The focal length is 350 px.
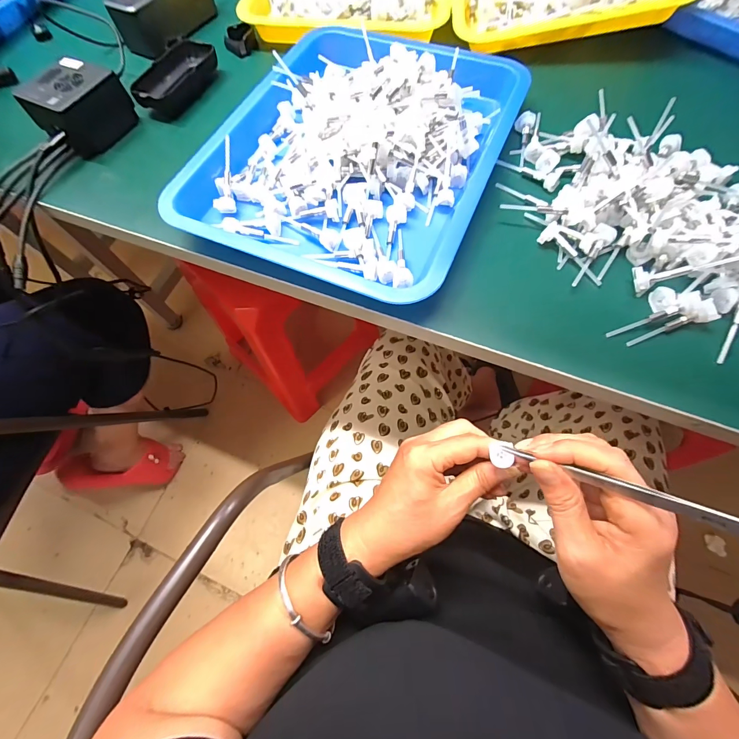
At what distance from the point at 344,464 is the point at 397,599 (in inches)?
8.03

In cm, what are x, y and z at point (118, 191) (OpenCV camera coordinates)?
(-26.1, -18.5, 36.5)

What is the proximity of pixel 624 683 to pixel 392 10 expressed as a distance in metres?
0.689

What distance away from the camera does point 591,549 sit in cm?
20.7

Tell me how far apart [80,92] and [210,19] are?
9.72 inches

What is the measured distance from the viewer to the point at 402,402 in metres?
0.499

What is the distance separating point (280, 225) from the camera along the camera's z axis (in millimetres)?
325

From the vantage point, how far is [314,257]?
0.997 feet

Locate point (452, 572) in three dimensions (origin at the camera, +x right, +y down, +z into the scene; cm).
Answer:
(7.7, 18.8, 32.6)

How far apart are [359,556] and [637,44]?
63.1cm

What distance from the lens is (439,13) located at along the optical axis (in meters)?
0.428

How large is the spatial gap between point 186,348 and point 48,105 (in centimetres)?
99.2

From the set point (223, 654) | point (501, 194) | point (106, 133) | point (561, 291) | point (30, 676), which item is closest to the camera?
point (223, 654)

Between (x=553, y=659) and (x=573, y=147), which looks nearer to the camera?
(x=553, y=659)

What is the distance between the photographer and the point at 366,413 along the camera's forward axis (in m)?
0.488

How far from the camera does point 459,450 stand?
0.842 feet

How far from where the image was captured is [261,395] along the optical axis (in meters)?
1.057

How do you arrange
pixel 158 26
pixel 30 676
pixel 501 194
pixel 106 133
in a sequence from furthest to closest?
pixel 30 676
pixel 158 26
pixel 106 133
pixel 501 194

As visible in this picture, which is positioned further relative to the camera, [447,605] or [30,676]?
[30,676]

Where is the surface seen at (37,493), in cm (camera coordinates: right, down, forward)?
(-91.6, 34.2, 96.9)

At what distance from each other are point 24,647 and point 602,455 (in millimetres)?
1359

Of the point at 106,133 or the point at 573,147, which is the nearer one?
the point at 573,147

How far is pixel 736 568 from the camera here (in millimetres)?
865
